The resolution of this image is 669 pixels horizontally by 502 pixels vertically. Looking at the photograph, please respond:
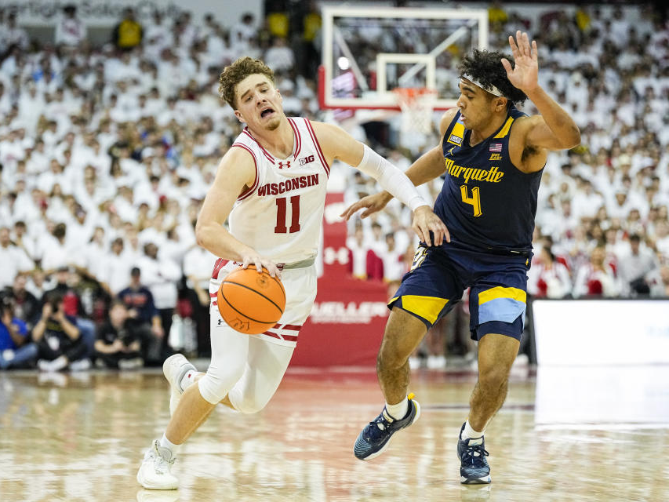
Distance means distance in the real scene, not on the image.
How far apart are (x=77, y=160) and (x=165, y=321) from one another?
12.8ft

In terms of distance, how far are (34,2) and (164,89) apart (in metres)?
4.65

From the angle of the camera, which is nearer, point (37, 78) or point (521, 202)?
point (521, 202)

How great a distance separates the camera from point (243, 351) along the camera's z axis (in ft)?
16.4

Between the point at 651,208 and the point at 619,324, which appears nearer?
the point at 619,324

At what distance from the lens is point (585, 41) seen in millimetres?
22642

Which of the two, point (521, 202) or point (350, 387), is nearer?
point (521, 202)

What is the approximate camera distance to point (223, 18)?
2277 cm

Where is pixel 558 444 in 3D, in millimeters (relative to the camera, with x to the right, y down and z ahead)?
(1481, 1277, 6509)

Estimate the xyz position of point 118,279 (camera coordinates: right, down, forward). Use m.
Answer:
(-2.98, 0.40, 13.55)

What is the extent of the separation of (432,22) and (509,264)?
1025 cm

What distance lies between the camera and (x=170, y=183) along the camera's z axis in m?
15.7

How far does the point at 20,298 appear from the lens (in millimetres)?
12909

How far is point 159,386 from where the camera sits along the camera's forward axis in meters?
10.6

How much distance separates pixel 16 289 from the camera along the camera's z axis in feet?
42.4

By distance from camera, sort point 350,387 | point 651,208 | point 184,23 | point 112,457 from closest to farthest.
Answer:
point 112,457, point 350,387, point 651,208, point 184,23

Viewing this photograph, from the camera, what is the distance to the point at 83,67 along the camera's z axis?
62.8 ft

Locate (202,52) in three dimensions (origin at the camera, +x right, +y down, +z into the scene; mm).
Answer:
(-2710, -4073, 20191)

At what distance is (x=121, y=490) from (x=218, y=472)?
27.8 inches

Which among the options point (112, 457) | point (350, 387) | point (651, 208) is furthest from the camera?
point (651, 208)

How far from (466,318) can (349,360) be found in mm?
2226

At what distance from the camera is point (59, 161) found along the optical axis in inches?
610

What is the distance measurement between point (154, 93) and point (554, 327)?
29.5 feet
